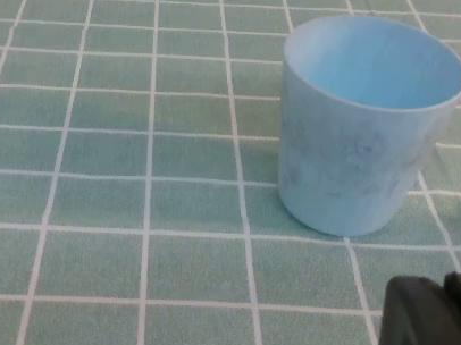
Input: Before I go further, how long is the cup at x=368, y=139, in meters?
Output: The longest measurement of the cup at x=368, y=139 is around 0.106m.
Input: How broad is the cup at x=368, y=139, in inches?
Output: The physical width of the cup at x=368, y=139 comes out to 2.7in.
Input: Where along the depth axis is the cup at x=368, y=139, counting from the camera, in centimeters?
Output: In camera coordinates, the cup at x=368, y=139 has a depth of 29.6cm.
